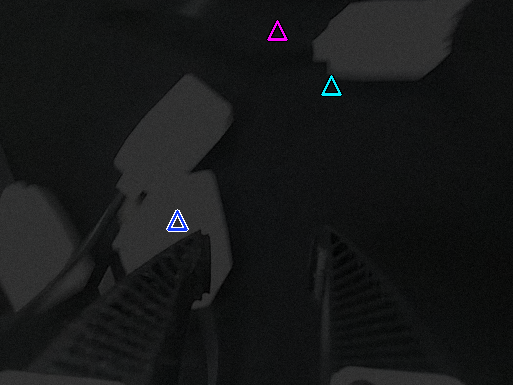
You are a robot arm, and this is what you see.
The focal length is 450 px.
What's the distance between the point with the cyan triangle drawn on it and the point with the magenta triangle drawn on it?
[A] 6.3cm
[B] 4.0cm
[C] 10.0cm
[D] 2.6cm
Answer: B
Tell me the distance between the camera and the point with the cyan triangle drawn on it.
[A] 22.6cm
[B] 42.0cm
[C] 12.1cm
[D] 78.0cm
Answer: A
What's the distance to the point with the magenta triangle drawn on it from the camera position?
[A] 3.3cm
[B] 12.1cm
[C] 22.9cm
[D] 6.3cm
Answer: C
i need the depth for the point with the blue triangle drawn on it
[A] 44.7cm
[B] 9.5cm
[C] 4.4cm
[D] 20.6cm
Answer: D
